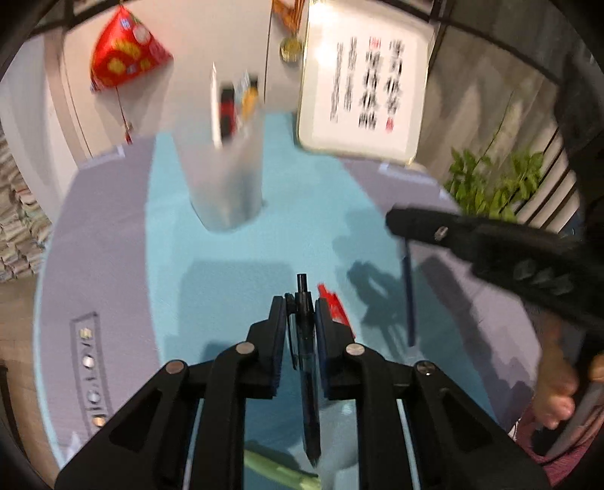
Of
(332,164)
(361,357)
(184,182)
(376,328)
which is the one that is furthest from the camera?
(332,164)

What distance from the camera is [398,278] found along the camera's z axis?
20.7cm

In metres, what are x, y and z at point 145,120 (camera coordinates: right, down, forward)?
(-0.406, -0.321, 0.425)

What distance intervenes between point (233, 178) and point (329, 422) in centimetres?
19.6

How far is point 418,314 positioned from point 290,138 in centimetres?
29.5

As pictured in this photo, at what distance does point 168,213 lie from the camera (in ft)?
0.71

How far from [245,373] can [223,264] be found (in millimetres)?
137

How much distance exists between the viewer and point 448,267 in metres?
0.22

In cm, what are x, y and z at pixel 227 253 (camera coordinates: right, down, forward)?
(-6.8, 0.7, 20.0)

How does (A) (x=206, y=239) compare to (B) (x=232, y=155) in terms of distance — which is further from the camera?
(A) (x=206, y=239)

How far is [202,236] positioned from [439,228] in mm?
194

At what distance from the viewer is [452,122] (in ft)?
1.93

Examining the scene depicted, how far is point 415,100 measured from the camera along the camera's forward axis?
10.77 inches

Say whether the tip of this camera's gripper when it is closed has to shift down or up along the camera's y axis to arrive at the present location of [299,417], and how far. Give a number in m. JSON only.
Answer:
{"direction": "down", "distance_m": 0.084}

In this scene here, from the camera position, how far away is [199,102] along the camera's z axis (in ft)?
1.50

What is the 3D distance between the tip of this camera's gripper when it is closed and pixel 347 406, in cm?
8.8

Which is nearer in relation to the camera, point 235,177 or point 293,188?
point 235,177

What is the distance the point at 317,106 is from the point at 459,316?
0.31 metres

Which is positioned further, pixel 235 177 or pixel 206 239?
pixel 206 239

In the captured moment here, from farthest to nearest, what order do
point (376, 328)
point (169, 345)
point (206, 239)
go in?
1. point (206, 239)
2. point (376, 328)
3. point (169, 345)

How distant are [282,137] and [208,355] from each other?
1.005 feet

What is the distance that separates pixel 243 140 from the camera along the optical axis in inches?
5.81

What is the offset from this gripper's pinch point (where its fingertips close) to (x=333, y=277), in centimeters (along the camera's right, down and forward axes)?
(2.7, -0.8, 6.9)

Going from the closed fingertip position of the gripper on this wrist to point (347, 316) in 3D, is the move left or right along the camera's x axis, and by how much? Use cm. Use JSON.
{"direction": "right", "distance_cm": 3.6}

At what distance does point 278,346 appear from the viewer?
0.08 meters

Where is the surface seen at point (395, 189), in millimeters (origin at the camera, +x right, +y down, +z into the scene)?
(124, -76, 287)

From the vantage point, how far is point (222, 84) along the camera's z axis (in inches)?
6.22
